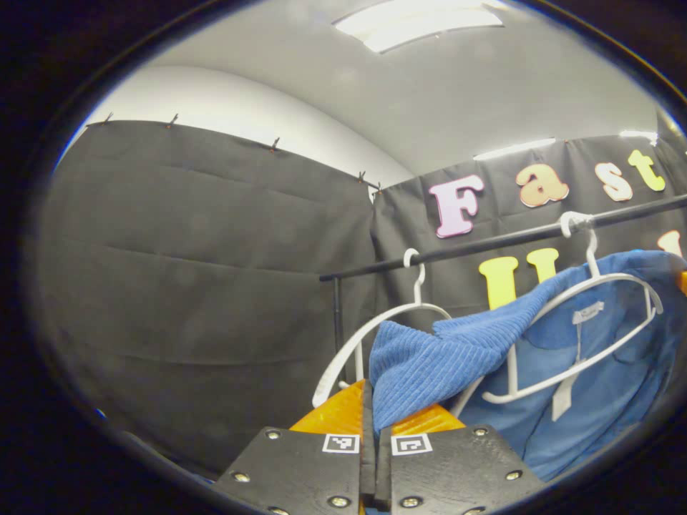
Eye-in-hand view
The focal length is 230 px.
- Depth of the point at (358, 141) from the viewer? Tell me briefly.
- The depth of the point at (358, 141) is 223.0 centimeters.
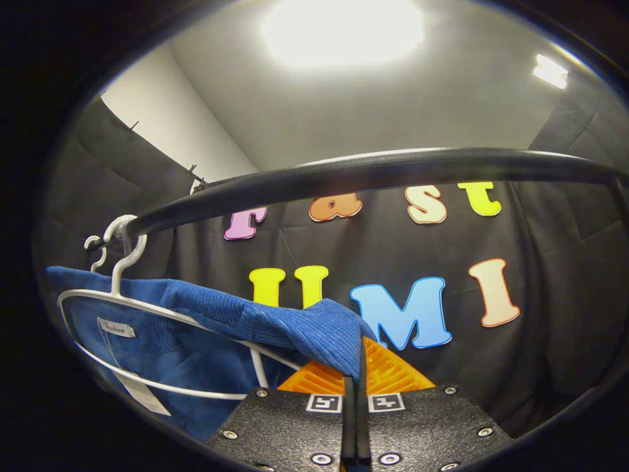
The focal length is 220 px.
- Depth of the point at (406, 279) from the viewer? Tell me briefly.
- The depth of the point at (406, 279) is 65.6 centimeters.
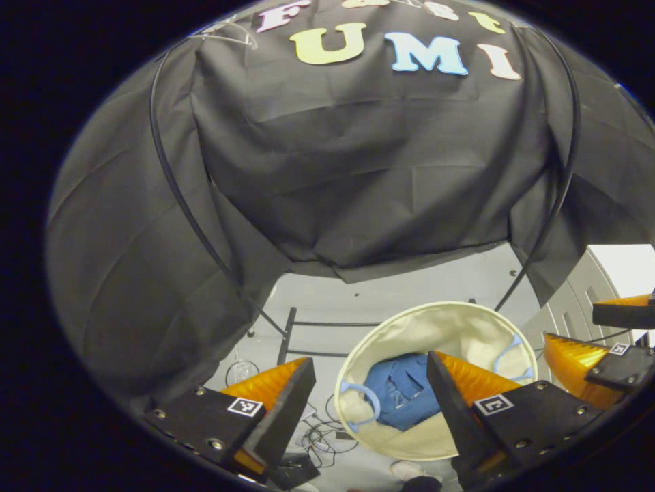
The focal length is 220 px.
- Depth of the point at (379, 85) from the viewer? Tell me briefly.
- The depth of the point at (379, 85) is 57.8 centimeters.
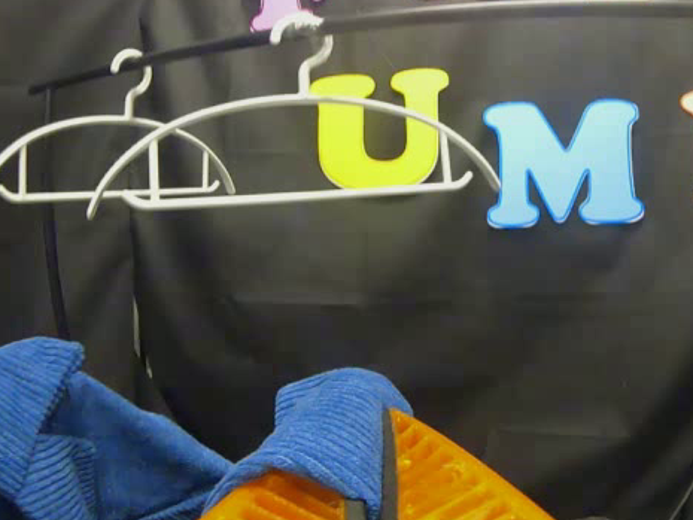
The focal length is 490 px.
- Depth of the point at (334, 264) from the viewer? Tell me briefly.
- The depth of the point at (334, 264) is 101.1 centimeters.
